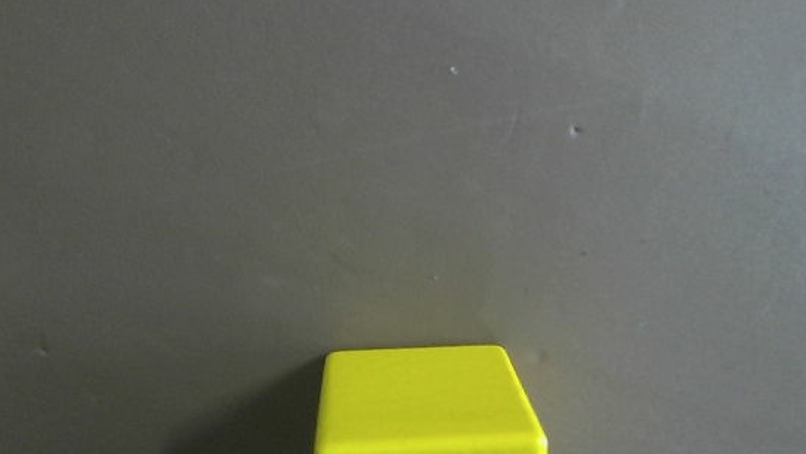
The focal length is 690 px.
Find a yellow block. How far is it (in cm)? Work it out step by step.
Position in the image: (431, 453)
Endpoints: (315, 447), (546, 447)
Span in the image = 546 - 315 = 231 px
Real span ≈ 4.9 cm
Distance = focal length · real span / span in the image = 690 · 4.9 / 231 = 14.6 cm
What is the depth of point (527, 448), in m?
0.145
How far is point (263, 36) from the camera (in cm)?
17.1
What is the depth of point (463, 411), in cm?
15.6
